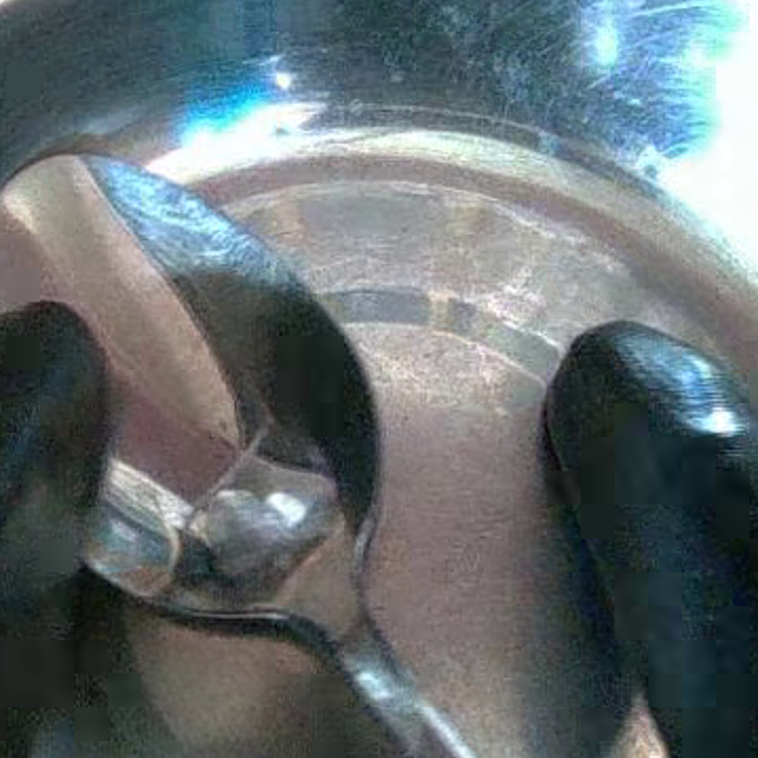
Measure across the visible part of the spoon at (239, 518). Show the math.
Actual size ≈ 3.5 cm
Edge pixels: (99, 576), (377, 462)
Apparent size = √((377 − 99)² + (576 − 462)²) = 300 px
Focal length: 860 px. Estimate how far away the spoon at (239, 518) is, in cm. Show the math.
Distance from the camera = focal length × actual size ÷ apparent size = 860 × 3.5 ÷ 300 = 10.0 cm
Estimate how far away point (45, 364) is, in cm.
8.8
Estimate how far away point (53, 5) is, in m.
0.122
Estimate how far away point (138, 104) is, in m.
0.132
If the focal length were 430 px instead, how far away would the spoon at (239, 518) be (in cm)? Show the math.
Distance from the camera = focal length × actual size ÷ apparent size = 430 × 3.5 ÷ 300 = 5.0 cm
